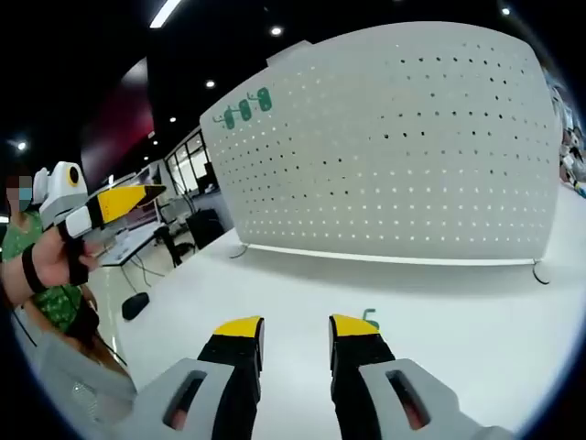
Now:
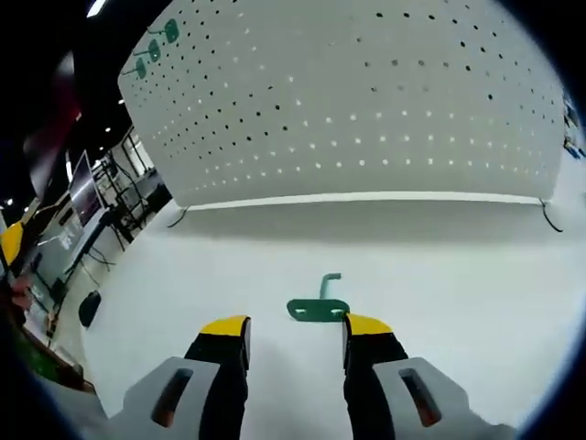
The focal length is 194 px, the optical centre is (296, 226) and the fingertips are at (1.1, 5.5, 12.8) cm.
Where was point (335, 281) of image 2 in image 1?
[371, 314]
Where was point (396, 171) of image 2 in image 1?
[418, 244]
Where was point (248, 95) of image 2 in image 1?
[322, 162]
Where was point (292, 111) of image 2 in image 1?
[353, 181]
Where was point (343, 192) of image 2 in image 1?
[379, 256]
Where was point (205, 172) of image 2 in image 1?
[272, 218]
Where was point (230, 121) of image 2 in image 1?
[304, 183]
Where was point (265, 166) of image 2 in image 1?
[326, 219]
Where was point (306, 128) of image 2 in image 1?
[361, 195]
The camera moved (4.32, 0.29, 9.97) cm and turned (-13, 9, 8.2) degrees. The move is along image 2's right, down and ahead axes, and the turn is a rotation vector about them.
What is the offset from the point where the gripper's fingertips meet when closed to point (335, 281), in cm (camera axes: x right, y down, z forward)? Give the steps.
In image 1: (371, 314)
Lens distortion: too large to triangulate
Estimated depth ≈ 15.3 cm
Right of the camera ≈ 3.3 cm
Down from the camera ≈ 4.5 cm
From the fingertips = (right, down, depth) − fingertips = (3.3, 4.5, 15.3) − (1.1, 5.5, 12.8) = (2.2, -1.0, 2.5) cm
Between the fingers? no
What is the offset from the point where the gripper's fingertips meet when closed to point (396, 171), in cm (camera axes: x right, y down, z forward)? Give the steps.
In image 1: (418, 244)
Lens distortion: too large to triangulate
Estimated depth ≈ 18.6 cm
Right of the camera ≈ 10.9 cm
Down from the camera ≈ -6.0 cm
From the fingertips = (right, down, depth) − fingertips = (10.9, -6.0, 18.6) − (1.1, 5.5, 12.8) = (9.8, -11.5, 5.8) cm
Between the fingers? no
